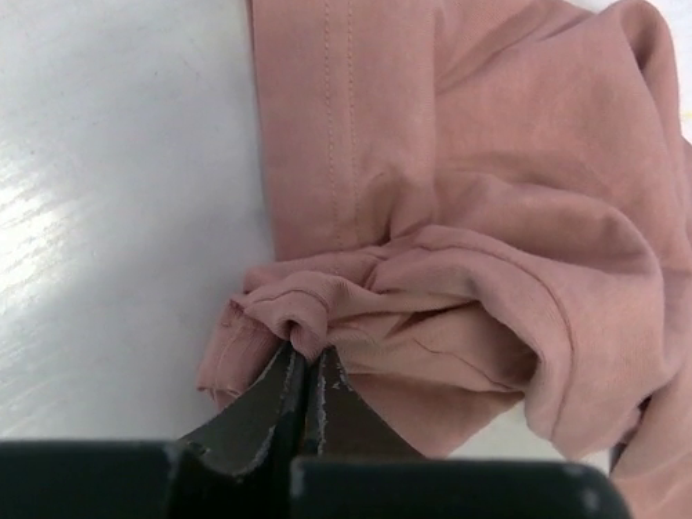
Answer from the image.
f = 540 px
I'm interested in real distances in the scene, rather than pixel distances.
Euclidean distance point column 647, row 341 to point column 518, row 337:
1.5 inches
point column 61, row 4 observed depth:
5.3 inches
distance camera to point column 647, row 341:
6.1 inches
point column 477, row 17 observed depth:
6.7 inches
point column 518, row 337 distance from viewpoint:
6.1 inches
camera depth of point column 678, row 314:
6.9 inches
